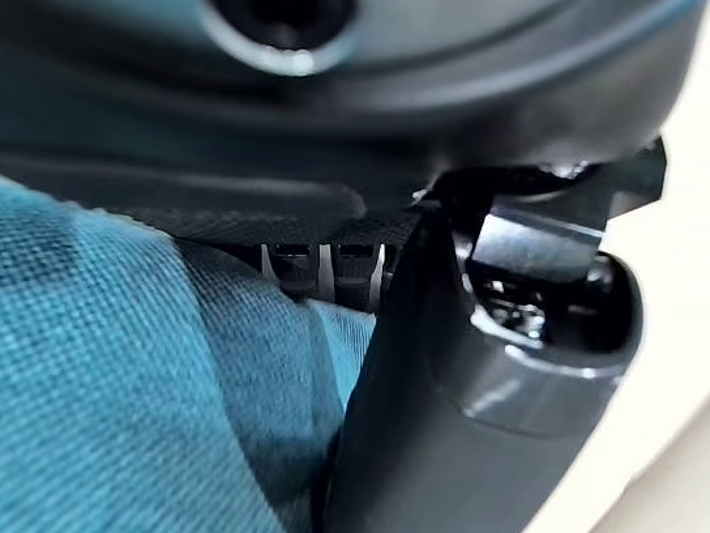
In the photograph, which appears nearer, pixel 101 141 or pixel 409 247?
pixel 101 141

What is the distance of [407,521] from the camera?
6.9cm

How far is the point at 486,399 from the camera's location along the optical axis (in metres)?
0.06

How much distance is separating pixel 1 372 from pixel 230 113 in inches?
2.14

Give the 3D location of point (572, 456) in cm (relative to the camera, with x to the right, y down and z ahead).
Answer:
(3.4, 2.9, 6.0)

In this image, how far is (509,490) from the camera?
64 millimetres

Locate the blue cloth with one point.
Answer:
(78, 401)

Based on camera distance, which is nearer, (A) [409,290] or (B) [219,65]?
(B) [219,65]

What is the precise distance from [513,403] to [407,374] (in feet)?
0.05

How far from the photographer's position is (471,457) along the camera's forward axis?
6.1cm

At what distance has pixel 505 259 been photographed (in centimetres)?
6.1

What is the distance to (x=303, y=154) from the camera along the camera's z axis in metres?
0.05

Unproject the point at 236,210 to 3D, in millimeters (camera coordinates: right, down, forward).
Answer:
(-19, -9, 65)

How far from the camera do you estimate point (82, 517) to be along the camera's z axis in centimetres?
5.9

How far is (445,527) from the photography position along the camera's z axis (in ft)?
0.23

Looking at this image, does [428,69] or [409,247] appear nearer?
[428,69]

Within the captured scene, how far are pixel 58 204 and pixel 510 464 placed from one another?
9.0 centimetres
